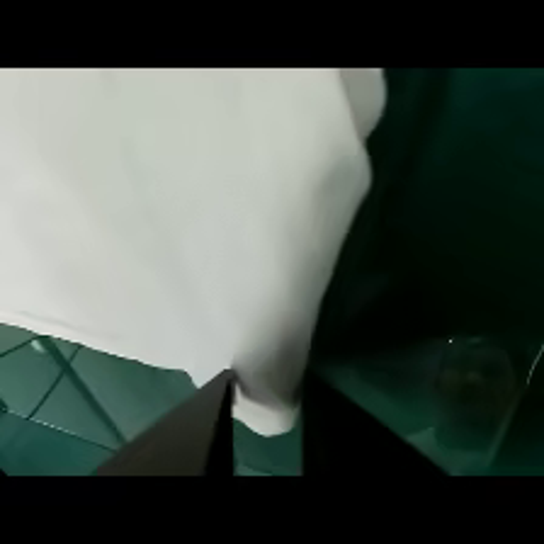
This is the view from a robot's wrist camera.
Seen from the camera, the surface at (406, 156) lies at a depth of 13.8 cm.
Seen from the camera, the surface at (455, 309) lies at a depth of 15.7 cm.
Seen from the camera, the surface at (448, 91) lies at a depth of 12.3 cm.
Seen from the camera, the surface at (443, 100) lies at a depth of 12.5 cm.
